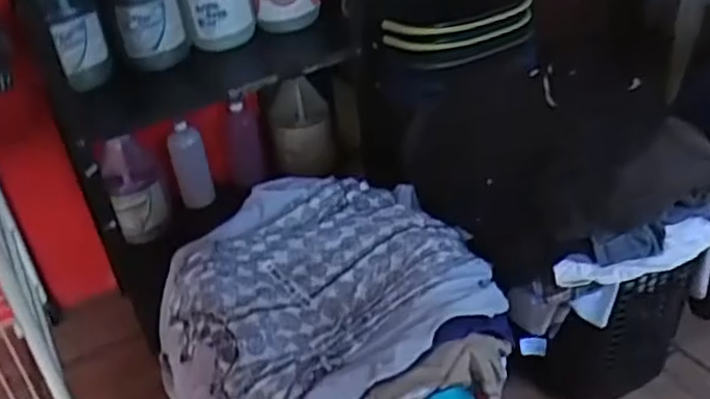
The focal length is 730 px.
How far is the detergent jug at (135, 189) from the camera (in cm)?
159.7
